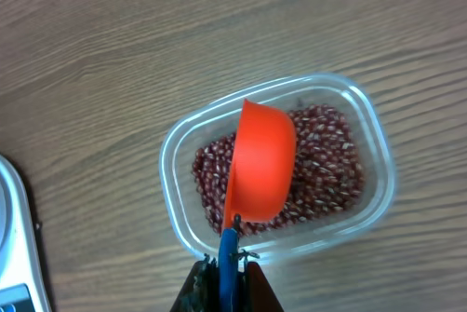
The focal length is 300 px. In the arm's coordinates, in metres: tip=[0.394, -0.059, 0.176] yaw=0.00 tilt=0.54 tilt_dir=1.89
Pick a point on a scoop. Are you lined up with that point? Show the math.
Scoop: pixel (264, 186)
Spot straight below the gripper: (236, 277)
Gap right in the image ≈ 0.005 m
Gap up in the image ≈ 0.029 m
Image right, in the arm's axes = (cos(yaw), sin(yaw)) = (cos(0.00), sin(0.00)) = (1.000, 0.000)
Image up, in the arm's axes = (-sin(yaw), cos(yaw)) = (0.000, 1.000)
Move = gap right * image right + gap up * image up = 0.005 * (1.000, 0.000) + 0.029 * (0.000, 1.000) = (0.005, 0.029) m
Target = tip + move = (0.394, -0.059) + (0.005, 0.029) = (0.399, -0.030) m
Distance to move = sqrt(0.005^2 + 0.029^2) = 0.029 m
Lined up (within 0.02 m)? 0.029 >= 0.02, so no
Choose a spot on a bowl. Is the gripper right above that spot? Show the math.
Bowl: pixel (289, 93)
Spot straight below the gripper: (236, 277)
Gap right in the image ≈ 0.016 m
Gap up in the image ≈ 0.098 m
Image right, in the arm's axes = (cos(yaw), sin(yaw)) = (cos(0.00), sin(0.00)) = (1.000, 0.000)
Image up, in the arm's axes = (-sin(yaw), cos(yaw)) = (0.000, 1.000)
Move = gap right * image right + gap up * image up = 0.016 * (1.000, 0.000) + 0.098 * (0.000, 1.000) = (0.016, 0.098) m
Target = tip + move = (0.394, -0.059) + (0.016, 0.098) = (0.410, 0.039) m
Distance to move = sqrt(0.016^2 + 0.098^2) = 0.099 m
Lined up (within 0.02 m)? 0.099 >= 0.02, so no
